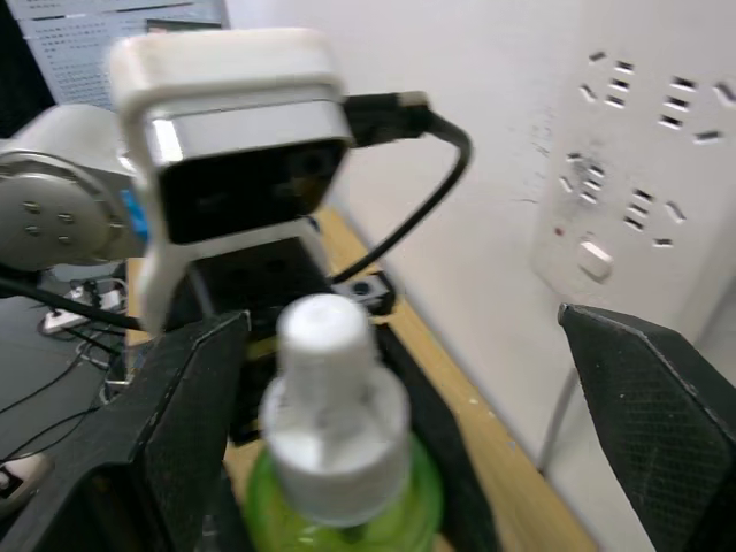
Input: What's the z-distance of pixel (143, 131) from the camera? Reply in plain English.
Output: Pixel (143, 131) sits 9.1 centimeters from the camera.
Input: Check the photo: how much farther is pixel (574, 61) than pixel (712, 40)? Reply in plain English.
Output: The distance from the camera to pixel (574, 61) exceeds that to pixel (712, 40) by 5.2 centimeters.
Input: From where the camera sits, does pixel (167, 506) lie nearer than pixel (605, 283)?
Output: yes
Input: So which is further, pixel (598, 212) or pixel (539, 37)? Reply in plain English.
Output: Of pixel (598, 212) and pixel (539, 37), the camera is farther from pixel (539, 37).
